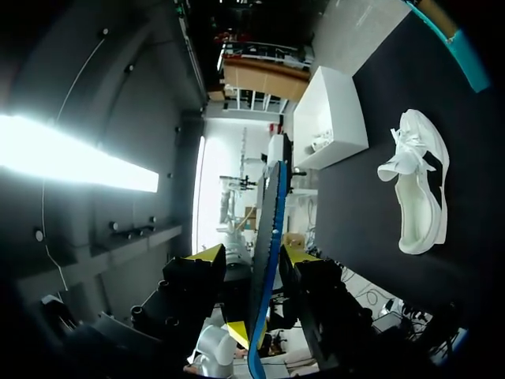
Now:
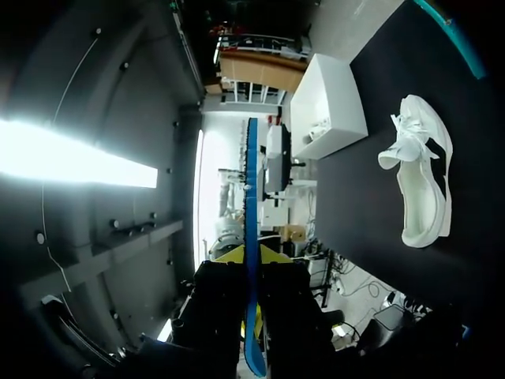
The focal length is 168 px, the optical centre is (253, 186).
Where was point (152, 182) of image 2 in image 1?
[153, 186]
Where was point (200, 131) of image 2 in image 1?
[202, 137]
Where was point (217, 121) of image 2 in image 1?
[219, 128]
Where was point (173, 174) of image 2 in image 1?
[173, 179]
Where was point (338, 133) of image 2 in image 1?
[340, 144]
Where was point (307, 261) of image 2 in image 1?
hidden
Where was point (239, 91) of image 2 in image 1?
[242, 98]
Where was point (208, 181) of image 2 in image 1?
[208, 187]
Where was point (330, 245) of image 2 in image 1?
[329, 253]
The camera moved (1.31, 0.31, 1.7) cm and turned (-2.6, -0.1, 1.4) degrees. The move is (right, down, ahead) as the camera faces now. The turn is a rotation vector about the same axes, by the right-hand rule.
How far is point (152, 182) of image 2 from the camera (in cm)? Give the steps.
Match in image 1: (153, 186)
Lens distortion: too large to triangulate
Estimated depth ~ 219.4 cm
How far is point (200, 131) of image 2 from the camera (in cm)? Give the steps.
Match in image 1: (202, 137)
Lens distortion: small
Without the rotation = (202, 137) rotated by (2.6, 0.1, -1.4) degrees = (200, 130)
Shift in y = 130 - 131 = -1 px, too small to triangulate
Estimated depth ~ 491.0 cm
